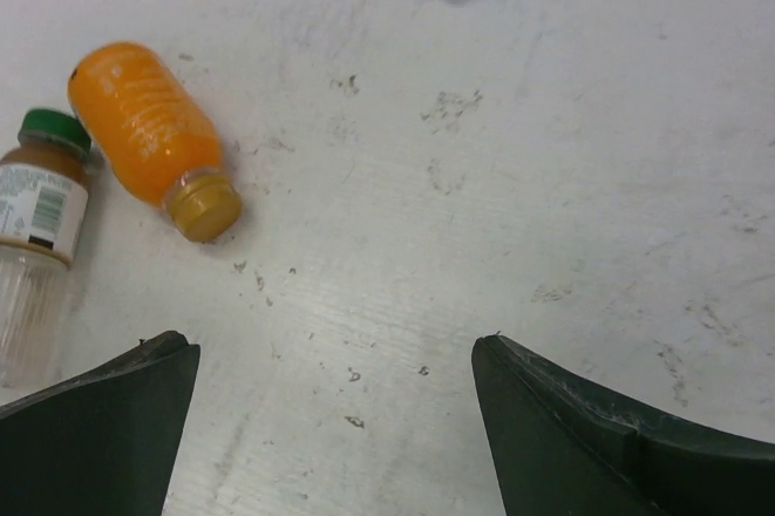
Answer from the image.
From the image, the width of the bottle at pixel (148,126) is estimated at 61 mm.
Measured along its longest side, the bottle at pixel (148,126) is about 123 mm.
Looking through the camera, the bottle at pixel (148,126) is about 276 mm away.
